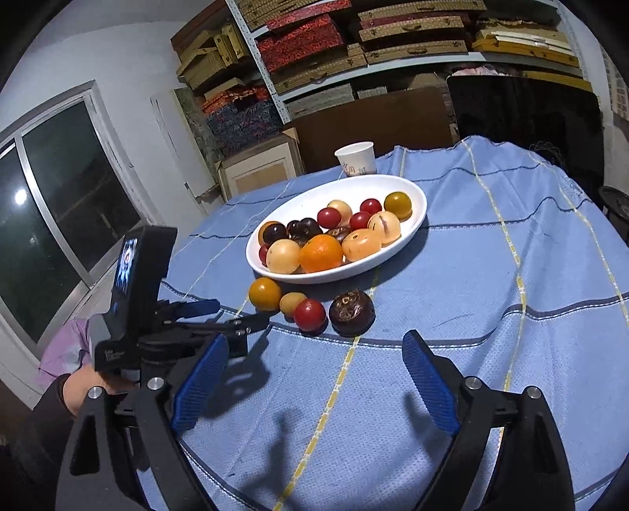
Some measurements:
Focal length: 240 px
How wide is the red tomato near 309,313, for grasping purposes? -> 29 mm.
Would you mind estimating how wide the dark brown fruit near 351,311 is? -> 39 mm.
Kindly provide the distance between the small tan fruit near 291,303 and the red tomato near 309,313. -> 31 mm.
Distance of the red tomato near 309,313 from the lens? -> 210 mm.
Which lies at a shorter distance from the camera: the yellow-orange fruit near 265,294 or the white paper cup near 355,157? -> The yellow-orange fruit.
